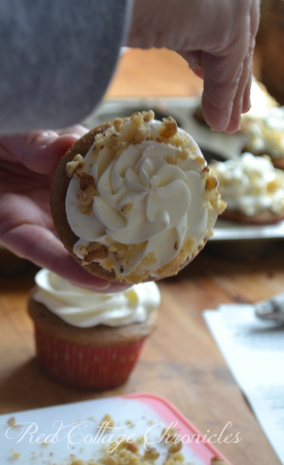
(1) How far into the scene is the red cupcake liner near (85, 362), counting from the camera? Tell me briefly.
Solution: Looks like 43.7 centimetres.
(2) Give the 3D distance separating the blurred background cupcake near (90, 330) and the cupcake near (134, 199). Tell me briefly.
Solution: 10.2 centimetres
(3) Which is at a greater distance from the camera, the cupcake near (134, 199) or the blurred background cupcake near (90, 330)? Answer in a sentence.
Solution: It would be the blurred background cupcake.
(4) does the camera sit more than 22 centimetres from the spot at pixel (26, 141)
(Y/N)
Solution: Y
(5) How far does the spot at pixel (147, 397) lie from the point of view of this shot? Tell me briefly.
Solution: Looks like 43.5 centimetres.
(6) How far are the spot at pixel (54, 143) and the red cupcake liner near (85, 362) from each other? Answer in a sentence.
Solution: I get 12.3 centimetres.
